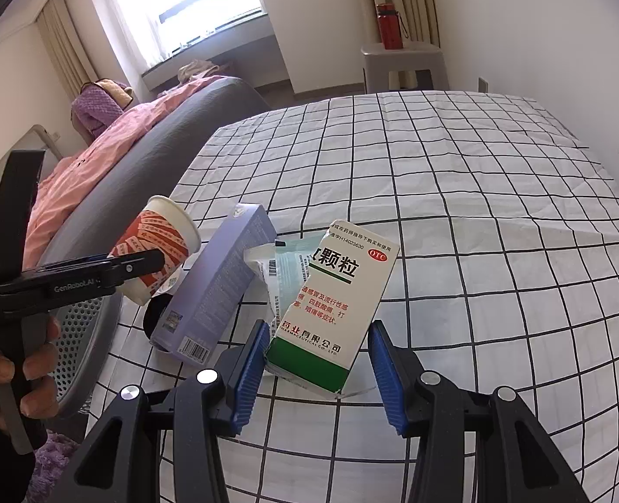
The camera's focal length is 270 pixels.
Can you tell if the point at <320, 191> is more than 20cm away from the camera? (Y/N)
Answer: Y.
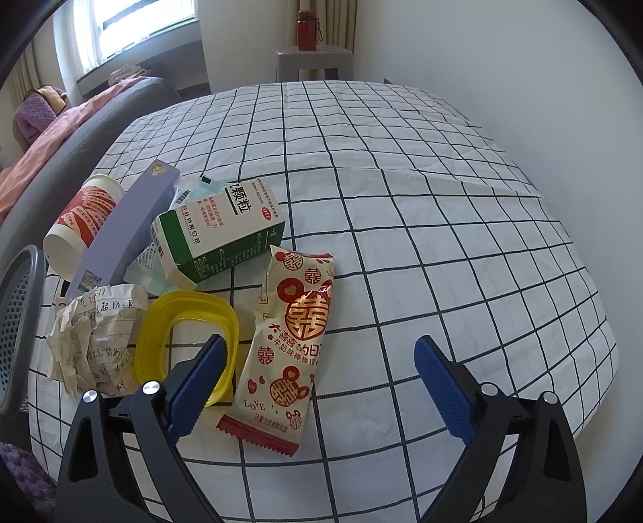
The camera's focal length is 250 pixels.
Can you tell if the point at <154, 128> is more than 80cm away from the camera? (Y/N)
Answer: N.
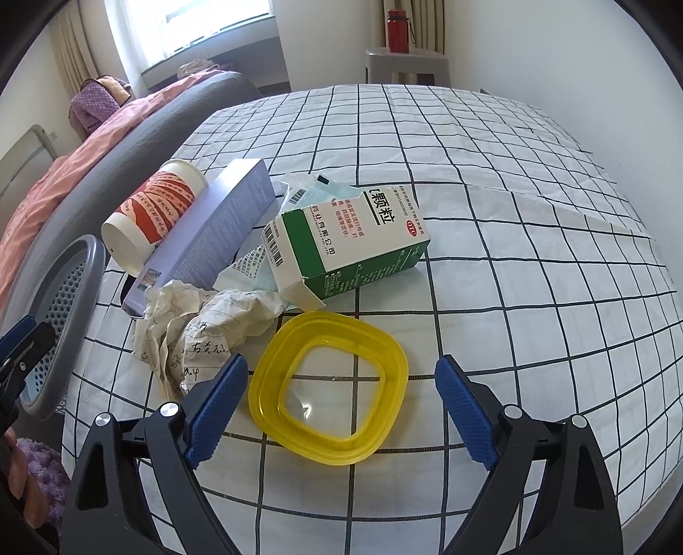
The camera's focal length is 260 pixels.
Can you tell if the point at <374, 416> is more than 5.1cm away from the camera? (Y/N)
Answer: Y.
